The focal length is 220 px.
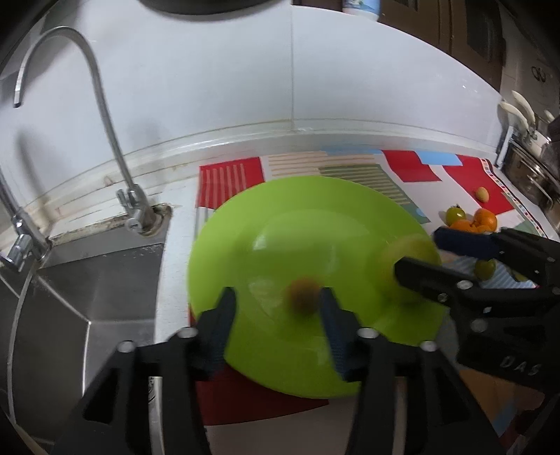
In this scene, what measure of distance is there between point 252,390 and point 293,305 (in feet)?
0.223

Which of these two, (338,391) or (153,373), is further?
(338,391)

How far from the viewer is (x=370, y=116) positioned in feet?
0.987

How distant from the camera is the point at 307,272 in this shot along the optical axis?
0.577ft

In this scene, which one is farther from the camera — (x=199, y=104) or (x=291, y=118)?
(x=291, y=118)

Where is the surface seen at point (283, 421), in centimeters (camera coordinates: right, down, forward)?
(0.4, 11.6, 9.8)

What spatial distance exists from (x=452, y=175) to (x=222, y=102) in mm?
435

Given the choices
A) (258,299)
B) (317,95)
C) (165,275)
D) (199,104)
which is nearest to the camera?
(258,299)

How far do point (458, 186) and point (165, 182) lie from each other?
0.515m

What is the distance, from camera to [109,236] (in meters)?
0.242

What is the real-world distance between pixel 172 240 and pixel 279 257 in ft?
0.390

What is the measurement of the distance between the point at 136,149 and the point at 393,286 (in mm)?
367

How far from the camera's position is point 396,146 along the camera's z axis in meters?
0.330

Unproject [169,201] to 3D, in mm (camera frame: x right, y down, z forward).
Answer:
(-148, -50, 266)

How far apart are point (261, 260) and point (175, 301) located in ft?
0.277

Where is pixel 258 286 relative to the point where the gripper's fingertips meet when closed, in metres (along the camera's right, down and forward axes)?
(-0.014, 0.003, 0.036)

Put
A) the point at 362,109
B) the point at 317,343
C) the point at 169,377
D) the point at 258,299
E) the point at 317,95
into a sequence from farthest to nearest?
1. the point at 362,109
2. the point at 317,95
3. the point at 258,299
4. the point at 317,343
5. the point at 169,377

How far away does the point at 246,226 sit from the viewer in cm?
20.2

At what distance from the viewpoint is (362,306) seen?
0.152m

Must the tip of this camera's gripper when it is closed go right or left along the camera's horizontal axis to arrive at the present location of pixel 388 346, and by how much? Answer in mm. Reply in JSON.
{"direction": "right", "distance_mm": 42}

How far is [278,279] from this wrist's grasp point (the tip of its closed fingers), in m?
0.041

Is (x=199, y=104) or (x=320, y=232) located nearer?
(x=320, y=232)

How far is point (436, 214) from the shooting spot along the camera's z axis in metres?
0.232

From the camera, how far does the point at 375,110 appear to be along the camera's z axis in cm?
29.4

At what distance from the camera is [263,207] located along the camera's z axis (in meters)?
0.219

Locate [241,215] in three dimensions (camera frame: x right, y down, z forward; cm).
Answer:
(-3.5, -2.2, 20.8)

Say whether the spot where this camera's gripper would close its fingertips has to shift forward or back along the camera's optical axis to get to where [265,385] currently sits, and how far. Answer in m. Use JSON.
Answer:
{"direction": "back", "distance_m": 0.028}
